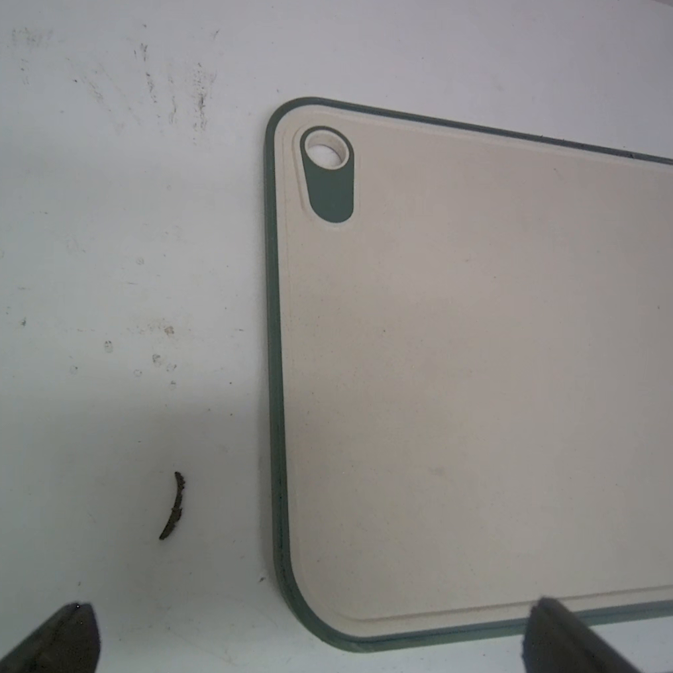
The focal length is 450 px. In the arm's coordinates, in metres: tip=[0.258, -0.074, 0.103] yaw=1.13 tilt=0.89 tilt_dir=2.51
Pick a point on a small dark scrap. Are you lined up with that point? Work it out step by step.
Small dark scrap: at (176, 511)
Going straight down, the gripper lands at: (261, 597)
Error right in the image ≈ -0.036 m
Error up in the image ≈ 0.030 m
Image right, in the arm's axes = (cos(yaw), sin(yaw)) = (cos(1.13), sin(1.13)) = (0.427, 0.904)
Image up, in the arm's axes = (-sin(yaw), cos(yaw)) = (-0.904, 0.427)
Move = error right × image right + error up × image up = -0.036 × (0.427, 0.904) + 0.030 × (-0.904, 0.427) = (-0.042, -0.020) m
Goal = tip + move = (0.258, -0.074) + (-0.042, -0.020) = (0.216, -0.094) m
Distance to move = √((-0.042)² + (-0.020)²) = 0.047 m
Lined up (within 0.02 m)? 0.047 ≥ 0.02, so no
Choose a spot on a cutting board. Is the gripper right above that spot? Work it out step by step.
Cutting board: at (573, 412)
Going straight down, the gripper lands at: (261, 597)
Error right in the image ≈ 0.167 m
Error up in the image ≈ 0.084 m
Image right, in the arm's axes = (cos(yaw), sin(yaw)) = (cos(1.13), sin(1.13)) = (0.427, 0.904)
Image up, in the arm's axes = (-sin(yaw), cos(yaw)) = (-0.904, 0.427)
Move = error right × image right + error up × image up = 0.167 × (0.427, 0.904) + 0.084 × (-0.904, 0.427) = (-0.005, 0.187) m
Goal = tip + move = (0.258, -0.074) + (-0.005, 0.187) = (0.253, 0.113) m
Distance to move = √((-0.005)² + 0.187²) = 0.187 m
Lined up (within 0.02 m)? 0.187 ≥ 0.02, so no
